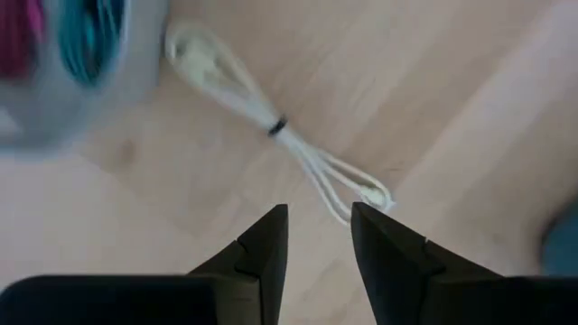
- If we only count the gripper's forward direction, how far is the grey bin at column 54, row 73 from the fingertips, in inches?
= 3.0
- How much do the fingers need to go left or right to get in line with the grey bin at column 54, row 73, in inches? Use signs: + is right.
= -5.7
